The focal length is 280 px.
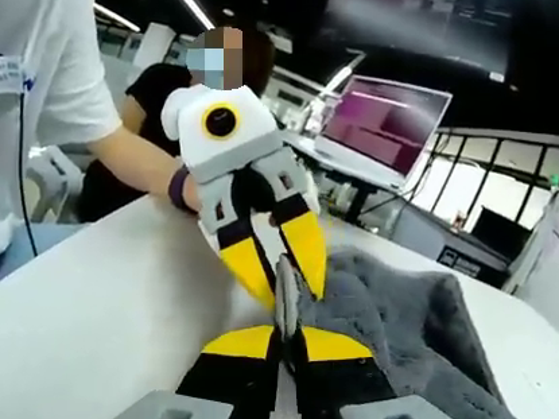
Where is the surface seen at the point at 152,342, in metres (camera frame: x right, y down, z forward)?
(-0.075, 0.080, 0.146)

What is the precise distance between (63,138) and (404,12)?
79.5 cm

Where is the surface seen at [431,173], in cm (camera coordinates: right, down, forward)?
(306.4, -71.0, 514.2)

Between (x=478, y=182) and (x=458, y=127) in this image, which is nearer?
(x=478, y=182)

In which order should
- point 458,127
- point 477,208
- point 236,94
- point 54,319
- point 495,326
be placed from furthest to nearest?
point 458,127 → point 477,208 → point 495,326 → point 236,94 → point 54,319

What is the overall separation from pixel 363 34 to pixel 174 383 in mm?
852

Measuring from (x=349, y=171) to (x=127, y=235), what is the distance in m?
0.382

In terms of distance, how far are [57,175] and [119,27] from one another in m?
5.639

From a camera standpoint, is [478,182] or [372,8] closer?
[372,8]

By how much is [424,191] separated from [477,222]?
1812mm

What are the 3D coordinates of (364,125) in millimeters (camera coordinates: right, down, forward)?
(224, -219, 708)

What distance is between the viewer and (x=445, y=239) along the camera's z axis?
79.77 inches

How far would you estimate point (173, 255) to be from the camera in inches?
9.68

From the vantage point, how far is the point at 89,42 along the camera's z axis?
0.261 metres

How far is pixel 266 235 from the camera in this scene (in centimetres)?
38.8

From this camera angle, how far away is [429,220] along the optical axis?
230.9 cm

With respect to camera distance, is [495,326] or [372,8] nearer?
[495,326]

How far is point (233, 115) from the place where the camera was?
0.205m

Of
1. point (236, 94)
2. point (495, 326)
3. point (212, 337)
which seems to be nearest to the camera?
point (212, 337)

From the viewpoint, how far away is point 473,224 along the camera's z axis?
147.19 inches

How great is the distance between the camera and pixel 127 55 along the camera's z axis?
4.413 meters

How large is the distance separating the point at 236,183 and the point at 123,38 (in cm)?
599.4

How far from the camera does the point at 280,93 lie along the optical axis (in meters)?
5.625
